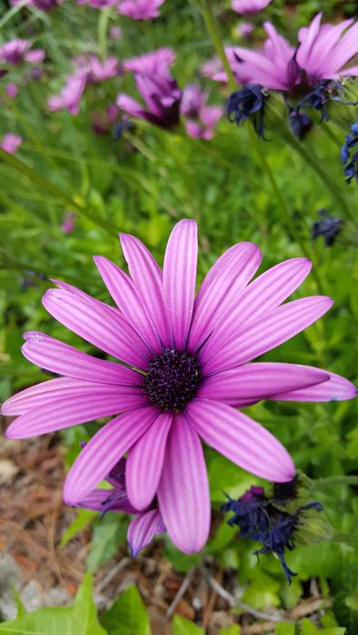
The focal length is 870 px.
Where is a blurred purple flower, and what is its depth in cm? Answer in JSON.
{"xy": [124, 504], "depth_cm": 21.2}
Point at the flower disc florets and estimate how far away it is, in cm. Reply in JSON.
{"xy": [172, 379], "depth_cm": 19.6}
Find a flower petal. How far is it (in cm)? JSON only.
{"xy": [72, 408], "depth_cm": 17.8}
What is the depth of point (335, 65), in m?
0.241
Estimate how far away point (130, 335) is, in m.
0.202
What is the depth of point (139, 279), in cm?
20.0
